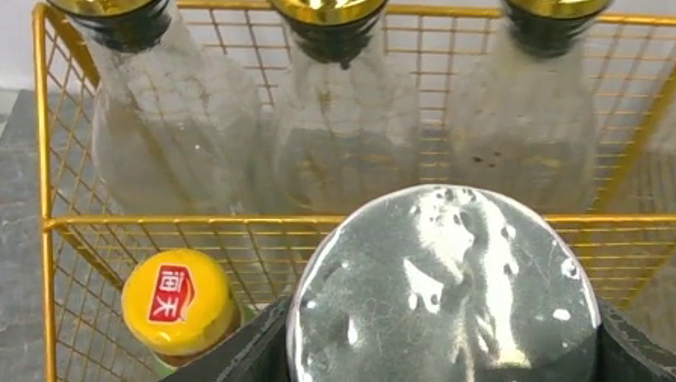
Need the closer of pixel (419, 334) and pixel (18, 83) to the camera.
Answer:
pixel (419, 334)
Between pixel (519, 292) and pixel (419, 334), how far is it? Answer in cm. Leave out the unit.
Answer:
2.0
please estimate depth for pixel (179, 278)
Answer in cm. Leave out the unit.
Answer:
21.7
